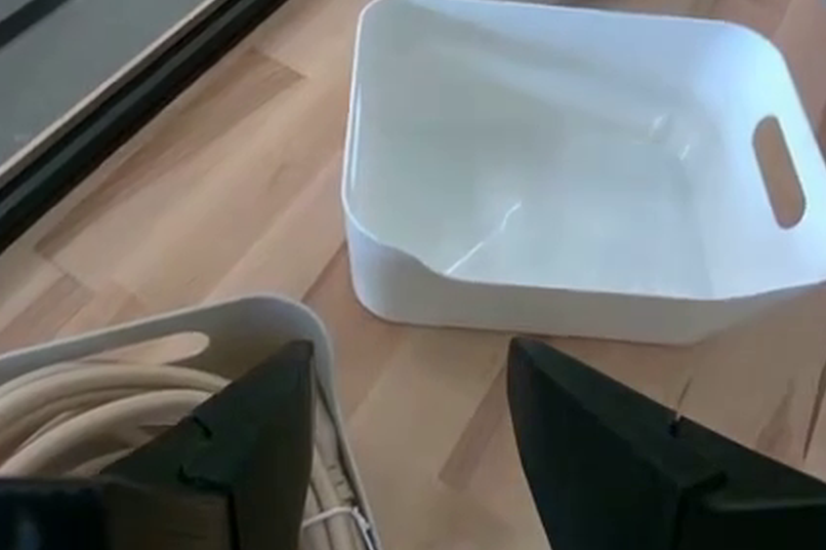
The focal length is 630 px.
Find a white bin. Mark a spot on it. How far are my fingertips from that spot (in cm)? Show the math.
Where the fingertips would meet: pixel (414, 362), depth ≈ 11.0 cm
White bin: pixel (582, 168), depth ≈ 34.4 cm
Ahead = object depth - fingertip depth = 34.4 - 11.0 = 23.4 cm
Right of the fingertips ≈ 11.4 cm
Down from the fingertips ≈ -6.5 cm
Distance = √(ahead² + right² + down²) = √(23.4² + 11.4² + (-6.5)²) = 26.8 cm
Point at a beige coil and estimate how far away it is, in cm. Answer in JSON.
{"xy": [77, 412], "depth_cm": 18.3}
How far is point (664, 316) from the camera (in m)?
0.266
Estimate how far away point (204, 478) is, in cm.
6.1
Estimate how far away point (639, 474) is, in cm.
6.5
